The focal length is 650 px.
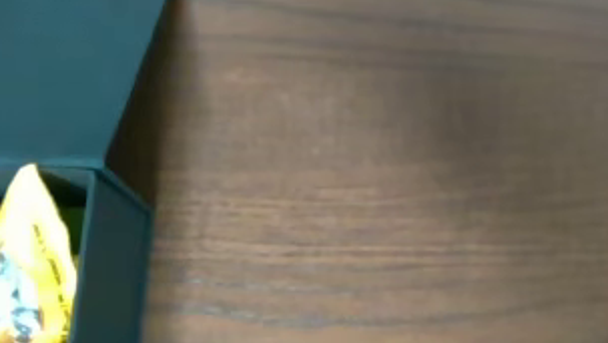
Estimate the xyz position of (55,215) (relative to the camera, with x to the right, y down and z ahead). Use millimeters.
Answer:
(-104, 18, 283)

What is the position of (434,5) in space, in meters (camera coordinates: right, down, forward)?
(0.079, -0.100, 0.385)

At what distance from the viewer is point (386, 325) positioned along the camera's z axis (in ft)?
1.098

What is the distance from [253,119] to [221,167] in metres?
0.033

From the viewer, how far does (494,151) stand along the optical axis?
0.357 meters

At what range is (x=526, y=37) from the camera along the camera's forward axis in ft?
1.234

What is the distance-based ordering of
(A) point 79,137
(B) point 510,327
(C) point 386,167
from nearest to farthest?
1. (A) point 79,137
2. (B) point 510,327
3. (C) point 386,167

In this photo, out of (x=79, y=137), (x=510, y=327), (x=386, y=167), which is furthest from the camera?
(x=386, y=167)

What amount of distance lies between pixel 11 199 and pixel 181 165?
0.098 meters

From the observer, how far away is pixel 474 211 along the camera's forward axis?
1.144 ft

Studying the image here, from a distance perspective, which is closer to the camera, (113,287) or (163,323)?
(113,287)

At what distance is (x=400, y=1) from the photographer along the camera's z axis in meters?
0.388

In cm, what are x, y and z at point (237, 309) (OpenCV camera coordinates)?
(-3.3, 7.1, 34.2)

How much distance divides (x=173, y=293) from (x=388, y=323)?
4.43 inches

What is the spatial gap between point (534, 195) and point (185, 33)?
0.727ft

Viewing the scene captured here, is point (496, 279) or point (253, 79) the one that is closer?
point (496, 279)

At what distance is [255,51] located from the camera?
383mm

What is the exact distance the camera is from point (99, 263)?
28.9 cm

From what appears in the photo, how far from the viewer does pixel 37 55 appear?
33.1 cm

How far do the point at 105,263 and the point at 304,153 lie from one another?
122 millimetres

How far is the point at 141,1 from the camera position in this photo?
0.362m

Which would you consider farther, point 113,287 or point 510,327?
point 510,327

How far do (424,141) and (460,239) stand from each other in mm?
58
